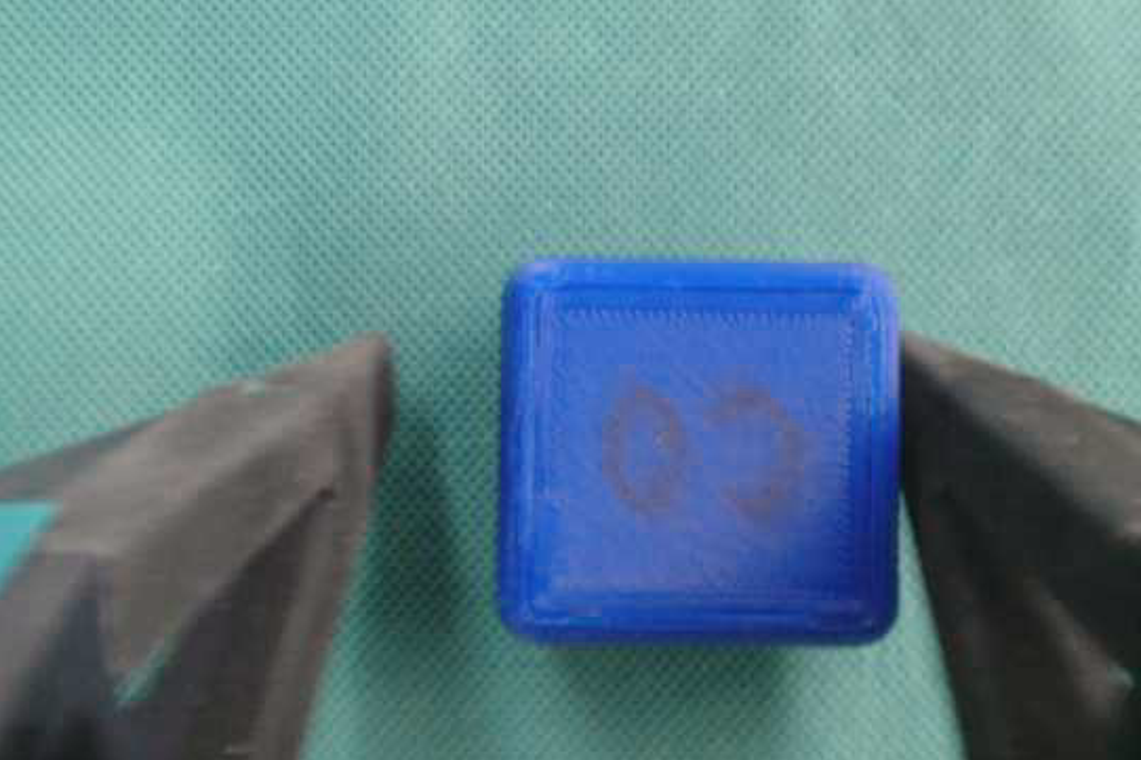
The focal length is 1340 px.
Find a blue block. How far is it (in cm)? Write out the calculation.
Location: (699, 415)
Edges: (501, 449), (896, 455)
Span in the image = sqrt((896 - 501)^2 + (455 - 449)^2) = 395 px
Actual span: about 4.1 cm
Depth = focal length * actual span / span in the image = 1340 * 4.1 / 395 = 13.9 cm
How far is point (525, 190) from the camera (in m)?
0.18
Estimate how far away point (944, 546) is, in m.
0.14
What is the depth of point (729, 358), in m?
0.14
